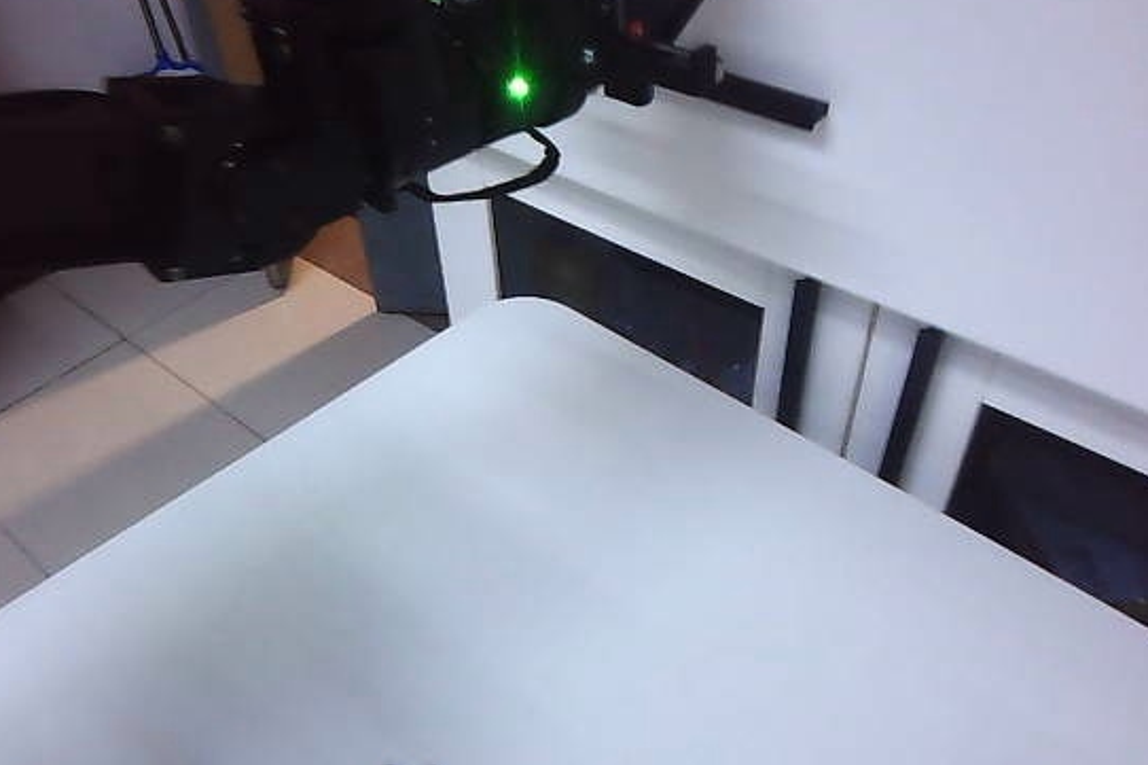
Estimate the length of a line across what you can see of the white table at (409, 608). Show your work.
True span ≈ 60.5 cm
Edge pixels: (1, 608), (1113, 608)
Apparent span = 1113 − 1 = 1112 px
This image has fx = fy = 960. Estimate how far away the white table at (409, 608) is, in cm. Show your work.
Distance from the camera = focal length × true span / apparent span = 960 × 60.5 / 1112 = 52.2 cm
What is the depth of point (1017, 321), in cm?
50.0
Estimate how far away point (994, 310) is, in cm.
50.6
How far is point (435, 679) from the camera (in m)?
0.50
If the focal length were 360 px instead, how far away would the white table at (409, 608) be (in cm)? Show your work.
Distance from the camera = focal length × true span / apparent span = 360 × 60.5 / 1112 = 19.6 cm
